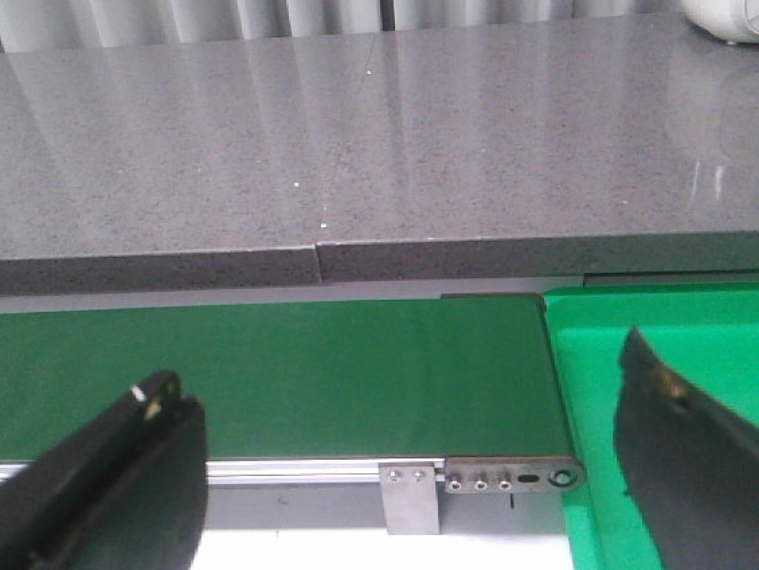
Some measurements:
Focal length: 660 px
Q: What side-to-side motion aligns the claw with the green tray at pixel (x=597, y=464), in m? Reply in plain English.
A: It comes to 0.139 m to the right.
Q: What forward distance along the gripper's axis separates the fingertips from the green tray at pixel (x=597, y=464), in m? Reply in plain English.
A: It's 0.281 m.
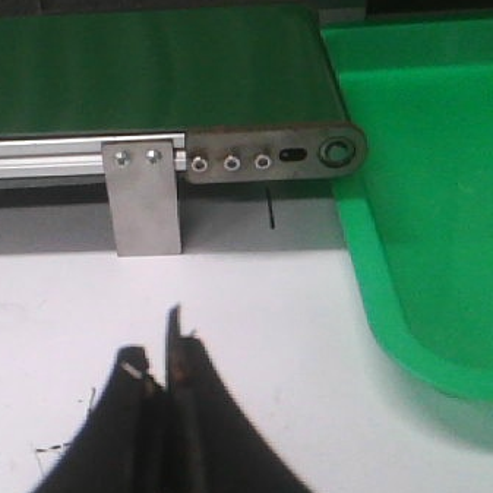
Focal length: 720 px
Q: What side-to-side motion aligns the claw with the green tray at pixel (x=490, y=204), in m? Reply in plain English.
A: It comes to 0.173 m to the right.
Q: What forward distance along the gripper's axis separates the fingertips from the green tray at pixel (x=490, y=204), in m? Reply in plain English.
A: It's 0.257 m.
